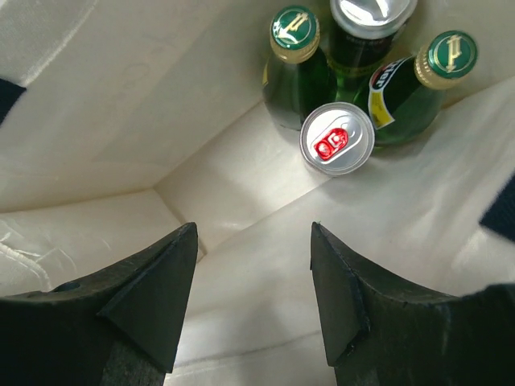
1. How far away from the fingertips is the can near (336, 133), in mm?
Around 111 mm.
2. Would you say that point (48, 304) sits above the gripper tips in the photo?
No.
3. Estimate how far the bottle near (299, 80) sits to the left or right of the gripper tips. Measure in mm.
Right 30 mm.
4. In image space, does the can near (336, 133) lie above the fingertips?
Yes.
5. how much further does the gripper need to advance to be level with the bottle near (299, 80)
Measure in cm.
Around 11.9 cm.
